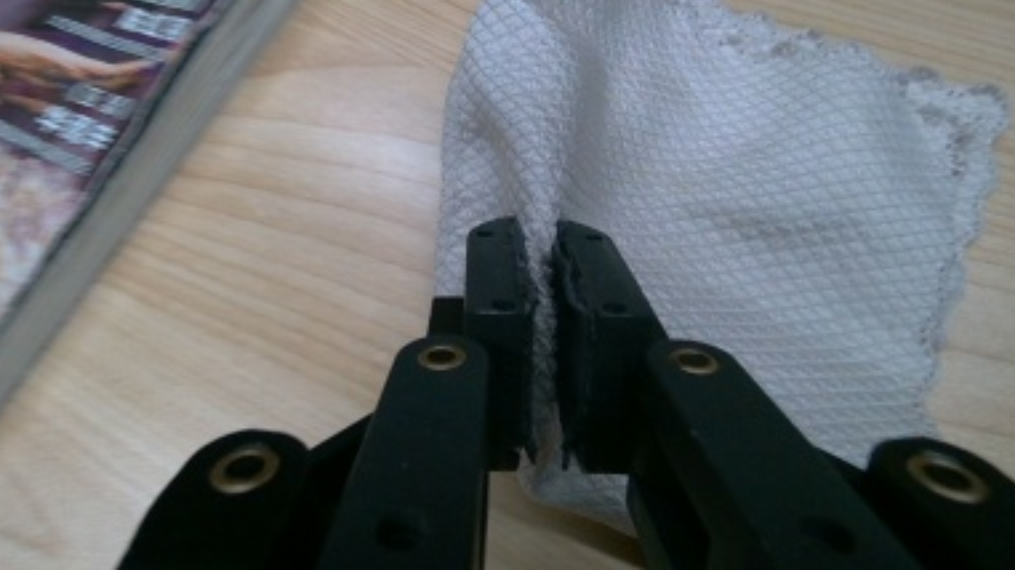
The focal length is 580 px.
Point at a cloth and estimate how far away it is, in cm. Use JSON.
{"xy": [747, 171], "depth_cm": 11.9}
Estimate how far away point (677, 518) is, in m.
0.064
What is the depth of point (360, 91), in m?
0.153
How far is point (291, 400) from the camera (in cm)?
12.4
